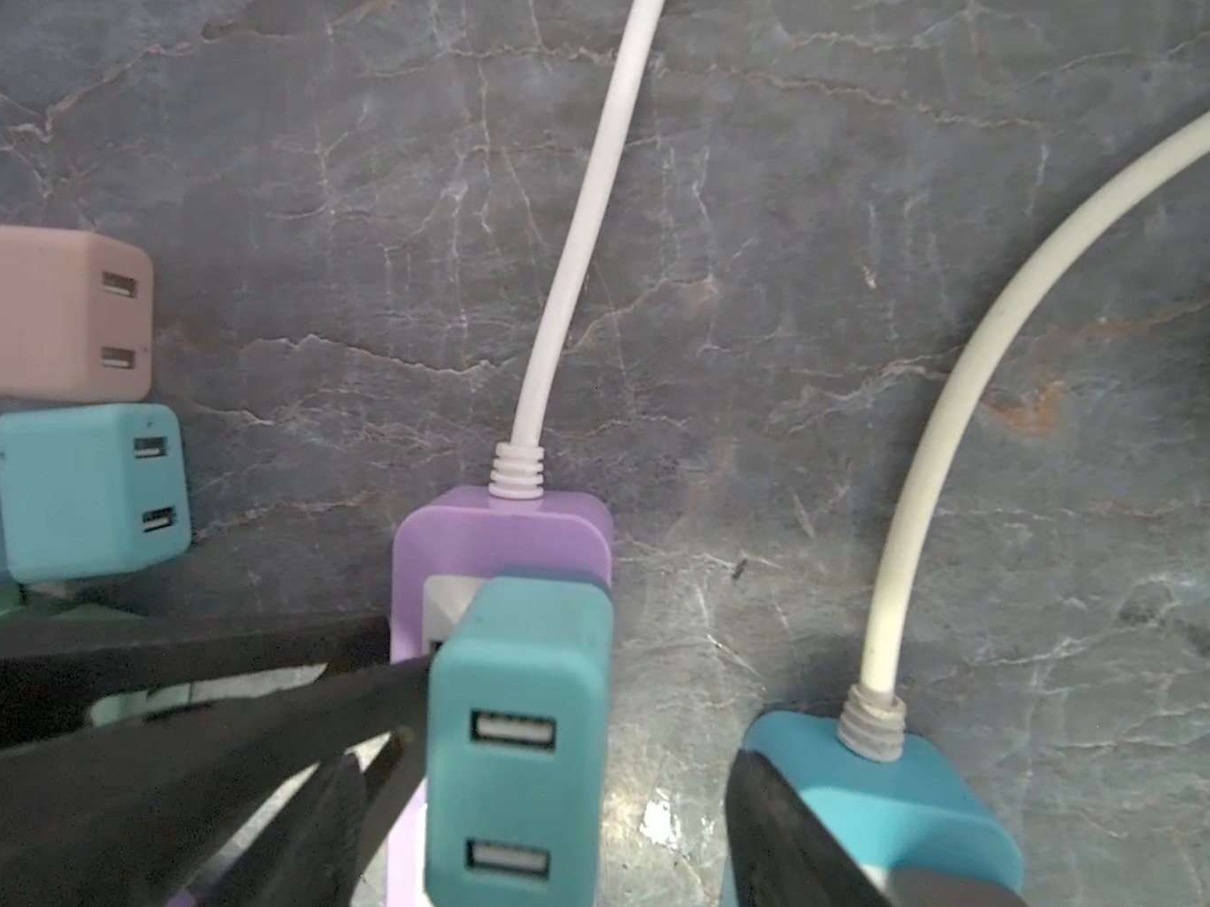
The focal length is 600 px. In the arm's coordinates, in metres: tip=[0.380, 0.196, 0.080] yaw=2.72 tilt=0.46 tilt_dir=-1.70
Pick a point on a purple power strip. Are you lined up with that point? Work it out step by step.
Purple power strip: at (482, 536)
Where the gripper would land: (533, 788)
Gap right in the image ≈ -0.017 m
Gap up in the image ≈ 0.031 m
Image right, in the arm's axes = (cos(yaw), sin(yaw)) = (cos(2.72), sin(2.72)) = (-0.912, 0.409)
Image up, in the arm's axes = (-sin(yaw), cos(yaw)) = (-0.409, -0.912)
Move = gap right * image right + gap up * image up = -0.017 * (-0.912, 0.409) + 0.031 * (-0.409, -0.912) = (0.003, -0.035) m
Target = tip + move = (0.380, 0.196) + (0.003, -0.035) = (0.383, 0.161) m
Distance to move = sqrt(0.003^2 + (-0.035)^2) = 0.035 m
Lined up (within 0.02 m)? 0.035 >= 0.02, so no
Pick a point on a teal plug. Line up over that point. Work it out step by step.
Teal plug: at (518, 711)
Where the gripper would land: (533, 788)
Gap right in the image ≈ -0.001 m
Gap up in the image ≈ 0.015 m
Image right, in the arm's axes = (cos(yaw), sin(yaw)) = (cos(2.72), sin(2.72)) = (-0.912, 0.409)
Image up, in the arm's axes = (-sin(yaw), cos(yaw)) = (-0.409, -0.912)
Move = gap right * image right + gap up * image up = -0.001 * (-0.912, 0.409) + 0.015 * (-0.409, -0.912) = (-0.005, -0.014) m
Target = tip + move = (0.380, 0.196) + (-0.005, -0.014) = (0.375, 0.182) m
Distance to move = sqrt((-0.005)^2 + (-0.014)^2) = 0.015 m
Lined up before moving (within 0.02 m)? 0.015 < 0.02, so yes
